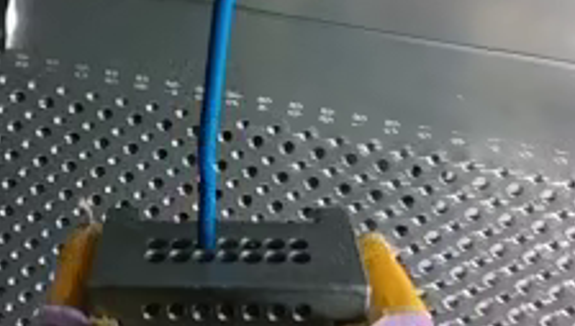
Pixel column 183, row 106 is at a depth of 490 millimeters.
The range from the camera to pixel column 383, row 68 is 476 millimeters.
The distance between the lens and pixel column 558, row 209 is 492 millimeters.
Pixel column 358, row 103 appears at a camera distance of 483 millimeters.
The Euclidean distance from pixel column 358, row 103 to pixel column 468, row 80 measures 66 millimeters.
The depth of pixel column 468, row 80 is 475 millimeters.
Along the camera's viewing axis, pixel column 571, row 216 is 493 millimeters out.
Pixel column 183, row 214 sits 515 millimeters from the camera.
